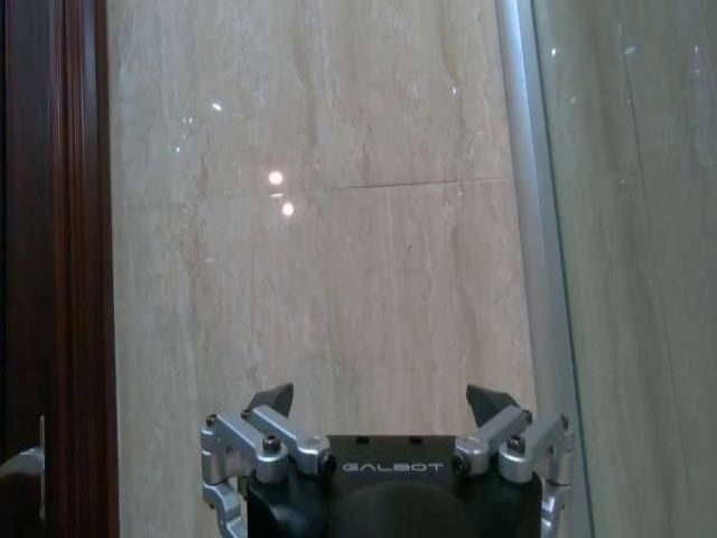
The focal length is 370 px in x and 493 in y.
### What's the distance to the spot at pixel (561, 360) from the camera position, in mm?
Around 408 millimetres.

### Which of these is closer to the viewer: the spot at pixel (146, 222) or the spot at pixel (506, 73)?
The spot at pixel (146, 222).

### Please report the distance between the lens and the spot at pixel (475, 344). (Unit: mm)
Around 443 millimetres.

### Are the camera and the spot at pixel (348, 267) separated by more than 200 millimetres? True or false?
True.

### How far off is the spot at pixel (286, 43) from whoever took this picture, in mm?
Around 452 millimetres.

### Depth estimate for the spot at pixel (375, 62), please. (Unit: mm)
Around 463 millimetres.

